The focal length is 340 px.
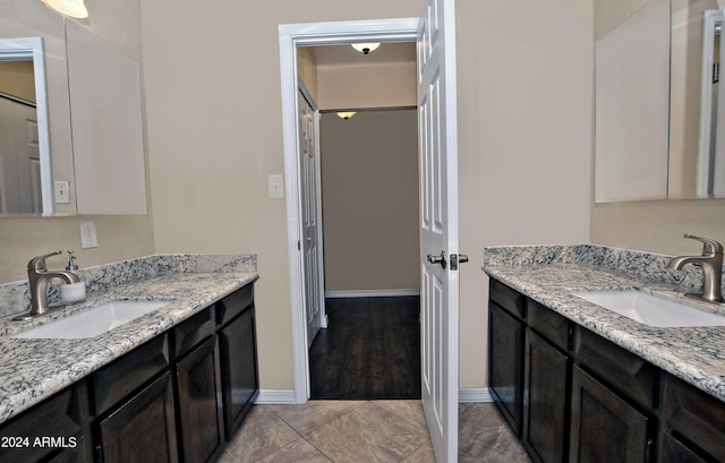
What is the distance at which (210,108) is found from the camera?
1951mm

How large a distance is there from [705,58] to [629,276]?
2.84ft

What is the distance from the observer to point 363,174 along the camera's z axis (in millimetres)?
4434

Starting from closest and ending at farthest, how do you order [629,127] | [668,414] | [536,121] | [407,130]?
[668,414] < [629,127] < [536,121] < [407,130]

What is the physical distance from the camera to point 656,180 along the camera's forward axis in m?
1.40

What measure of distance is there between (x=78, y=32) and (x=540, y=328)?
2.23 metres

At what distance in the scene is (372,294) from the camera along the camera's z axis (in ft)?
14.9

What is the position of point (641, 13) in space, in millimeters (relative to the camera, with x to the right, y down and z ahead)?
(1186, -929, 1447)

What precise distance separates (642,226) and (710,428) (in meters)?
1.08

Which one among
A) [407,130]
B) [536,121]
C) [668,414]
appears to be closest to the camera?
[668,414]

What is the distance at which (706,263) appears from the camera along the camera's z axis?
1081 mm

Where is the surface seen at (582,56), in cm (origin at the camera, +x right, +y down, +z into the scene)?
(117, -94, 182)

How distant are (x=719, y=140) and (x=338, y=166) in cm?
367

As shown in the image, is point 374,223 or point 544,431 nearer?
point 544,431

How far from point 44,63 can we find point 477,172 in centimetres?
194

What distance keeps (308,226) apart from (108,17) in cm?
178

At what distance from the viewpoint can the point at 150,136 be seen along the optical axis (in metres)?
1.96

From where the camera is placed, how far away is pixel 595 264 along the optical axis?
5.90 feet

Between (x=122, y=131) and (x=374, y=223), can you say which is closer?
(x=122, y=131)

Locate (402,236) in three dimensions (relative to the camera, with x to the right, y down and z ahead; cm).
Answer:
(53, 6, 448)

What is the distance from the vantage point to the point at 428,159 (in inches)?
64.4

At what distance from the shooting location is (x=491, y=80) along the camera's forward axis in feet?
6.09

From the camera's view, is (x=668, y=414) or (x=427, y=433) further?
(x=427, y=433)
